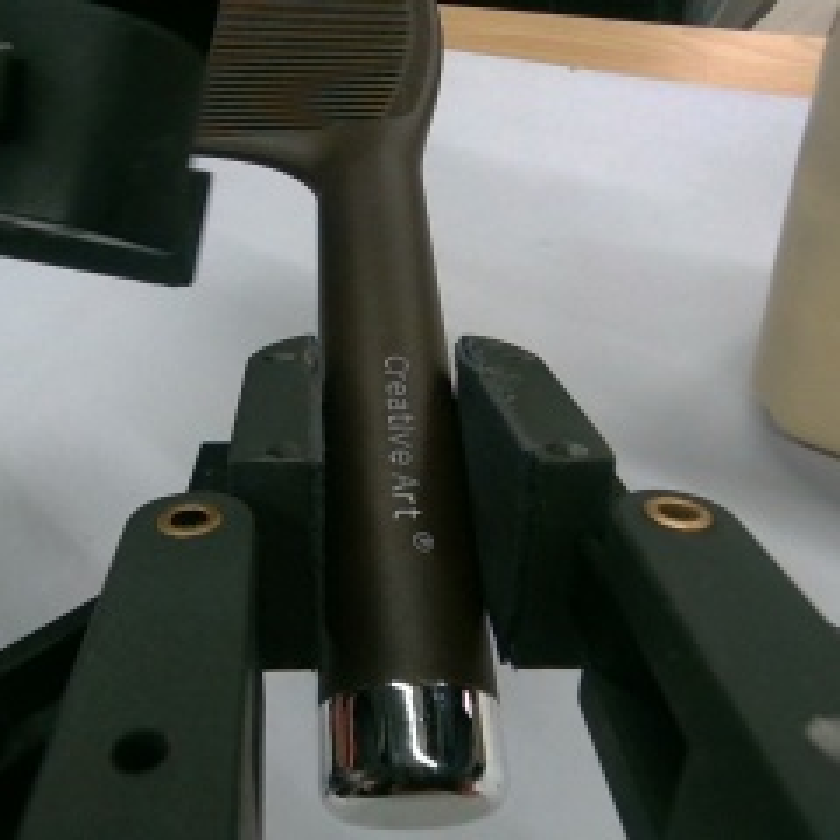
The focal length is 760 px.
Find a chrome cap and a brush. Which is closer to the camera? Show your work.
Chrome cap: pixel (411, 736), depth ≈ 6.8 cm
Brush: pixel (323, 64), depth ≈ 13.8 cm
Depths: 6.8 < 13.8
Answer: chrome cap
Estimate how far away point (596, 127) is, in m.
0.33
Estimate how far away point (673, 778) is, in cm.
6.0
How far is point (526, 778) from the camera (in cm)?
15.7
